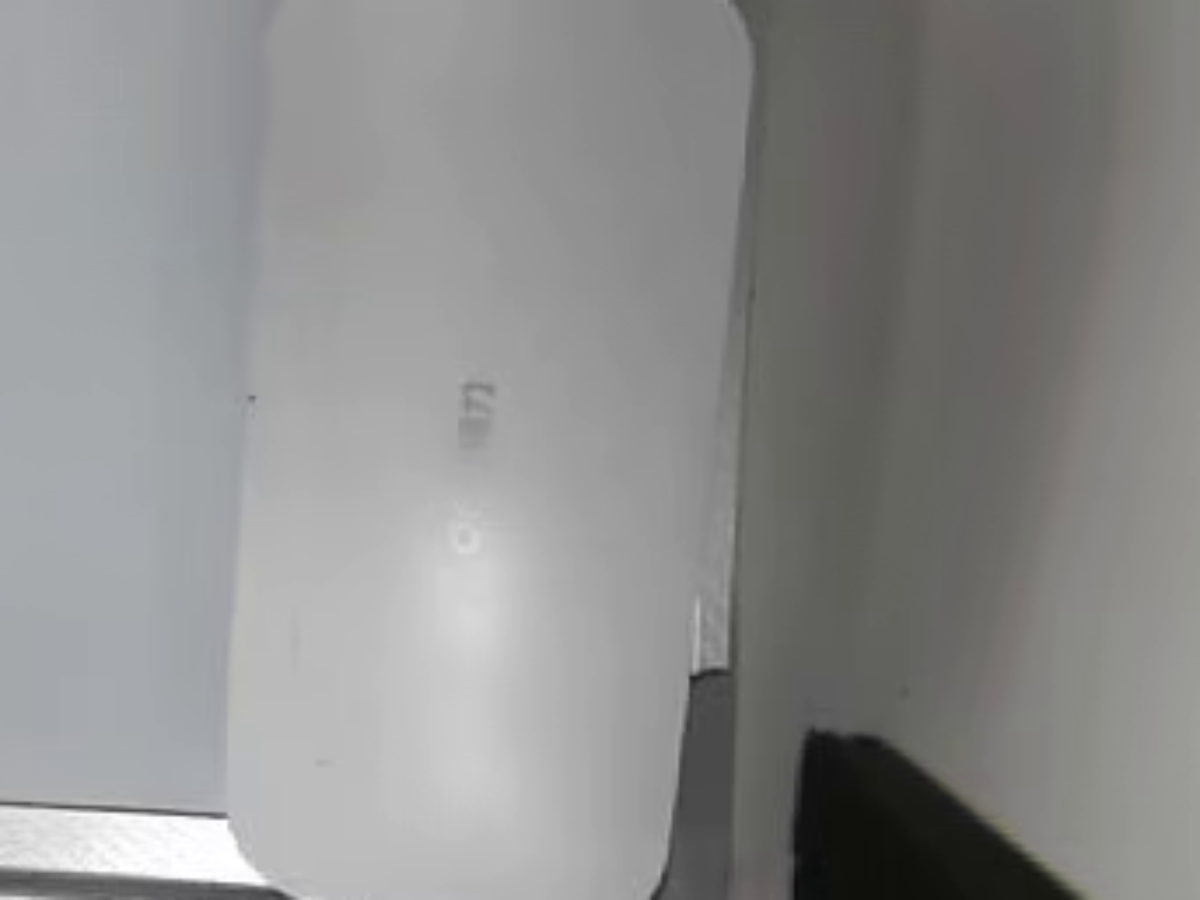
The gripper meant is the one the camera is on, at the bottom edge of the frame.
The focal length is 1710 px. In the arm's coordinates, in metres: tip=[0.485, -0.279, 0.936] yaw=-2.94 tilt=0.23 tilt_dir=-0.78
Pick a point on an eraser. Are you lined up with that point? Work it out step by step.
Eraser: at (481, 425)
Where the gripper would land: (453, 486)
Error right in the image ≈ 0.004 m
Error up in the image ≈ 0.008 m
Image right, in the arm's axes = (cos(yaw), sin(yaw)) = (cos(-2.94), sin(-2.94)) = (-0.980, -0.200)
Image up, in the arm's axes = (-sin(yaw), cos(yaw)) = (0.200, -0.980)
Move = error right × image right + error up × image up = 0.004 × (-0.980, -0.200) + 0.008 × (0.200, -0.980) = (-0.002, -0.009) m
Target = tip + move = (0.485, -0.279) + (-0.002, -0.009) = (0.483, -0.288) m
Length of the move = √((-0.002)² + (-0.009)²) = 0.009 m
Lined up (within 0.02 m)? 0.009 < 0.02, so yes
